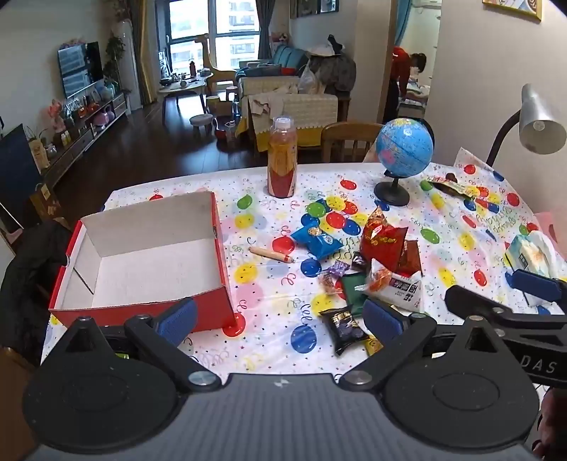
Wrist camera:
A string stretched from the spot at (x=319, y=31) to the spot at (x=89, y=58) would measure 125 inches.
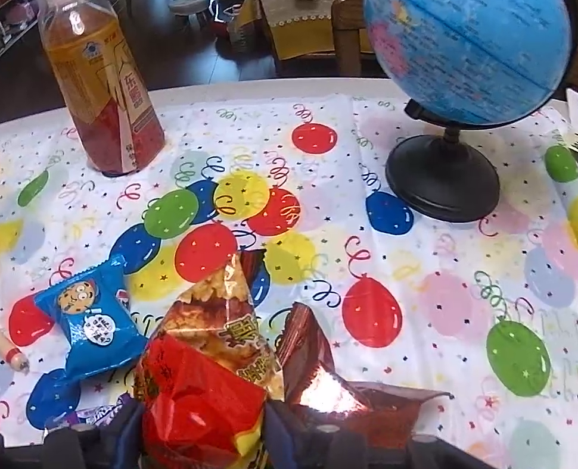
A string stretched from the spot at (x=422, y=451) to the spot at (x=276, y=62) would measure 76 inches.
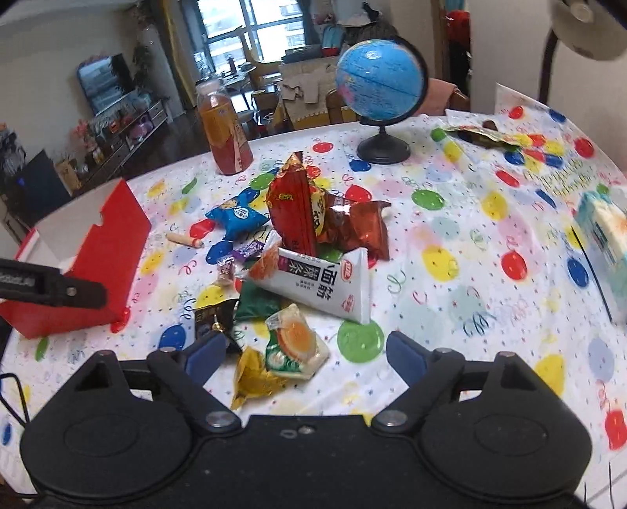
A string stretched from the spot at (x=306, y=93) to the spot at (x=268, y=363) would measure 73 inches.
